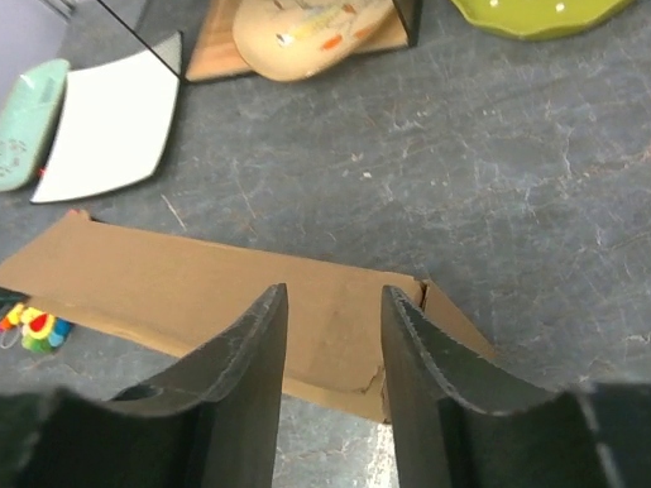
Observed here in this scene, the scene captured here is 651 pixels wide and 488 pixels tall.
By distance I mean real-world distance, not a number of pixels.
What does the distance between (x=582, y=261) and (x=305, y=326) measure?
239 millimetres

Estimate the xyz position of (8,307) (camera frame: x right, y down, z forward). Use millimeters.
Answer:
(-198, 40, 313)

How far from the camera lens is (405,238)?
0.41 m

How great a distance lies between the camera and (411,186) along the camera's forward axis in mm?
429

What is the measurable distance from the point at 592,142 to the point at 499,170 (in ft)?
0.23

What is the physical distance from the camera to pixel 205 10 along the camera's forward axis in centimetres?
65.3

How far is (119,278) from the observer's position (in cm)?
26.7

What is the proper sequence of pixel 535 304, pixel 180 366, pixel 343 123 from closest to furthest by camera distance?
pixel 180 366 → pixel 535 304 → pixel 343 123

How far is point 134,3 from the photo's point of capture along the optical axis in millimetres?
755

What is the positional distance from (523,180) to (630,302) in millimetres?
119

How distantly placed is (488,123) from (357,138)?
12.3 cm

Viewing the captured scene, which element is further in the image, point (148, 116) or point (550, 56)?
point (148, 116)

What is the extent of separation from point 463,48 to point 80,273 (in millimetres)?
376

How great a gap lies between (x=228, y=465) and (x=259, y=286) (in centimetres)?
16.4

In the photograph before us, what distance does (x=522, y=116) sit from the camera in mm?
404

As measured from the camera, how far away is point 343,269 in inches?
8.69

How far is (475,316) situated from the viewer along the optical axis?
0.37 meters

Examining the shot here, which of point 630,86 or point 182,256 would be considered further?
point 630,86

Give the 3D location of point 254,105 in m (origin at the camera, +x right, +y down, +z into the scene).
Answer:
(-0.079, -0.156, 0.553)

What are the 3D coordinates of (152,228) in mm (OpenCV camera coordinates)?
(-193, -18, 558)

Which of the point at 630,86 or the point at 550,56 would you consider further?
the point at 550,56

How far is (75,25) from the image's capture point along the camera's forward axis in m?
0.81

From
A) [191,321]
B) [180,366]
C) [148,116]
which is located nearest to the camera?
[180,366]
